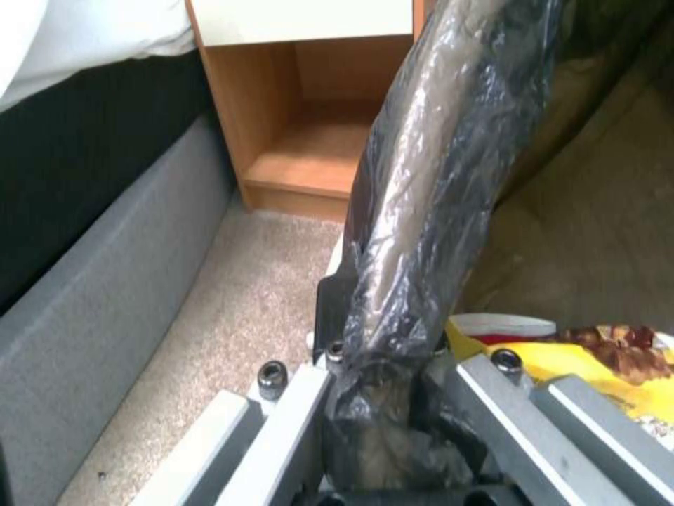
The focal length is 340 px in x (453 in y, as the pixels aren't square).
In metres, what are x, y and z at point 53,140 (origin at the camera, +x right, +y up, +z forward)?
(-0.364, 0.110, 0.436)

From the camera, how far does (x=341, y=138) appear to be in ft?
2.736

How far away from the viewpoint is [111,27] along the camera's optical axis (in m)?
0.485

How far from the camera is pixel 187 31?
59.4 centimetres

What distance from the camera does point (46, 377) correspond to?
455 mm

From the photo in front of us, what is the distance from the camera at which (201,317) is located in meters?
0.667

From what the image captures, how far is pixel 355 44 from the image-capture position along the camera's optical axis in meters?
0.869

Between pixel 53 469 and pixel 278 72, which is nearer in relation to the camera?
pixel 53 469

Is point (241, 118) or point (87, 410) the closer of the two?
point (87, 410)

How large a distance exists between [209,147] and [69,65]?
298mm

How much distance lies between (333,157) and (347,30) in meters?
0.312

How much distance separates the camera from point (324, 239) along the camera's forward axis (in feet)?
2.445

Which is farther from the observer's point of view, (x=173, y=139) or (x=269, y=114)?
(x=269, y=114)

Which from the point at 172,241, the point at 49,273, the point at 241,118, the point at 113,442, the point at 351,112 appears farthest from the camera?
the point at 351,112

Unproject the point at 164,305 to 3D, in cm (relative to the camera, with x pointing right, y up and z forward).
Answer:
(-32.2, -7.0, 64.1)

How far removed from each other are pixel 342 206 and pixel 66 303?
48.7 cm

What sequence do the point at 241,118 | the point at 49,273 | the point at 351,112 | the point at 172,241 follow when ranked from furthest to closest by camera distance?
the point at 351,112 > the point at 241,118 > the point at 172,241 > the point at 49,273

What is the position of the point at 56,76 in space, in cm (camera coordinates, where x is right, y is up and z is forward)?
(-34.8, 16.6, 42.3)

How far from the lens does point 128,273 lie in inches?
21.87

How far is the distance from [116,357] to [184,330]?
0.121m

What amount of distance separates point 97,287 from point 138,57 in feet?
0.891

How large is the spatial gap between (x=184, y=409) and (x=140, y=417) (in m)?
0.075

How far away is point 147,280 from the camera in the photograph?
0.595m
